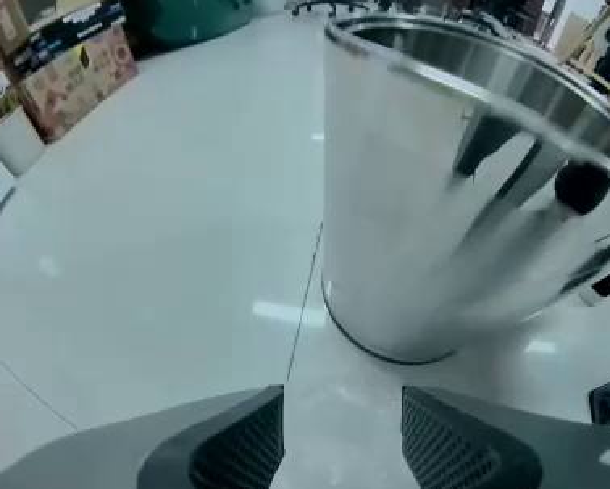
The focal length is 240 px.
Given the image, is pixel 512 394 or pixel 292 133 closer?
pixel 512 394

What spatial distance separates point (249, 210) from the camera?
45.0 centimetres

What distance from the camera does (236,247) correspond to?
405mm

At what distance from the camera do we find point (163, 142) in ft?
2.04

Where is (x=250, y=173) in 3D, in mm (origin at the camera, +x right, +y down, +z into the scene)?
(-114, -149, 510)

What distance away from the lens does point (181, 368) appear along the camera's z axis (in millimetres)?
299

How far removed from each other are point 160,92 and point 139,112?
15.8 centimetres

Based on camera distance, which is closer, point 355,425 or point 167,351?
point 355,425

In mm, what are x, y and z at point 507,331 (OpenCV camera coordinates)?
(314, 131, 287)

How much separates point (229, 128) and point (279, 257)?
440 mm

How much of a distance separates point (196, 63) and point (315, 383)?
145.9 centimetres

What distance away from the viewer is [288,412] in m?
0.26

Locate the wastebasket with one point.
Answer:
[465, 191]

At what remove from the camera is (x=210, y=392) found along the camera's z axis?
0.921ft

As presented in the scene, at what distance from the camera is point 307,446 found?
23.7 centimetres

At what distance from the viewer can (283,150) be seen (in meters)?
0.55

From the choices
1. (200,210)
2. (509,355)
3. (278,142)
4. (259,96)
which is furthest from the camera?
(259,96)

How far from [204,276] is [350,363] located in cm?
25.9
